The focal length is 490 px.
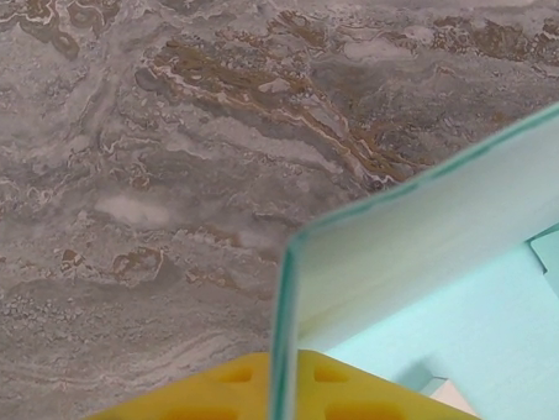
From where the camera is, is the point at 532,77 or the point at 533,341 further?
the point at 532,77

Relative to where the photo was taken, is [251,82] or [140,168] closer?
[140,168]

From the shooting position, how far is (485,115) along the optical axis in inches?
10.36

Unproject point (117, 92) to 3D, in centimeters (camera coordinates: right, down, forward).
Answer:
(-8.2, -6.0, 24.3)

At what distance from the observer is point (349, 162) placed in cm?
24.4

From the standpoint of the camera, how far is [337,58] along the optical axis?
10.43 inches

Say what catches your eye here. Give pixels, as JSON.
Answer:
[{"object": "upright blue side wall", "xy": [465, 234]}]

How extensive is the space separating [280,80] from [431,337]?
14.7 cm

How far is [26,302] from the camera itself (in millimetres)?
204

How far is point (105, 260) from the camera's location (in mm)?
214

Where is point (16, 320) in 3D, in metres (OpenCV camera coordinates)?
(-0.110, 0.046, 0.201)

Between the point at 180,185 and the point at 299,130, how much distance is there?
66 millimetres

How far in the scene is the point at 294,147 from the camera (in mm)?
244

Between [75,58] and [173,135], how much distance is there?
6.8cm

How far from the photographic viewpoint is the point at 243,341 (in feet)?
0.686

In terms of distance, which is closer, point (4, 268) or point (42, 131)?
point (4, 268)

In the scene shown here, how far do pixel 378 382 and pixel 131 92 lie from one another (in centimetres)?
20.9

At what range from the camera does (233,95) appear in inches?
9.83
